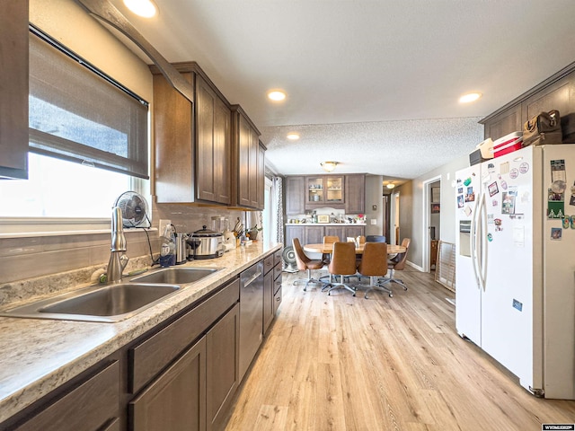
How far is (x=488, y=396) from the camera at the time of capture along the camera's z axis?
5.70ft

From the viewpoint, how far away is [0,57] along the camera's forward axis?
2.17 feet

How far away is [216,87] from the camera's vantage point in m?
2.09

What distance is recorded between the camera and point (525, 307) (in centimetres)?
176

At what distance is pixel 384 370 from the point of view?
2.03m

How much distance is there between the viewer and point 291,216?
661 cm

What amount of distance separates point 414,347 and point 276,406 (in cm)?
147

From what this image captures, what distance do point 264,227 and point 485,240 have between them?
158 inches

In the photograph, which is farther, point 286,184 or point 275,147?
point 286,184

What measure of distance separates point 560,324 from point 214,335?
2.23 meters

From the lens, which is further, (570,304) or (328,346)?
(328,346)

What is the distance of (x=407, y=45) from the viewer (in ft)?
5.08

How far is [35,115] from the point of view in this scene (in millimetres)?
1112

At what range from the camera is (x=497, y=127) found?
8.40 feet

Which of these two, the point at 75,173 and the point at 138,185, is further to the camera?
the point at 138,185

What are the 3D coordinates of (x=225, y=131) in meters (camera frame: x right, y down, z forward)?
(-0.58, -0.78, 2.36)

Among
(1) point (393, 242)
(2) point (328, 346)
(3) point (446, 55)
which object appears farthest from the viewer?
(1) point (393, 242)

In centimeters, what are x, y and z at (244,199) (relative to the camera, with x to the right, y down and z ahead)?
(-46, -17, 274)

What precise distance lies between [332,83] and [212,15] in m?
1.01

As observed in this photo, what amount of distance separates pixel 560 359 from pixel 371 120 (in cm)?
244

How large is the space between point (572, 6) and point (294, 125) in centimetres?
218

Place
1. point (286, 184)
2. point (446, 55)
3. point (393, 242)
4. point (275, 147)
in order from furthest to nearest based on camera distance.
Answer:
point (393, 242) > point (286, 184) > point (275, 147) > point (446, 55)

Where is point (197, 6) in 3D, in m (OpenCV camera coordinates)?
(-0.46, -1.06, 1.29)
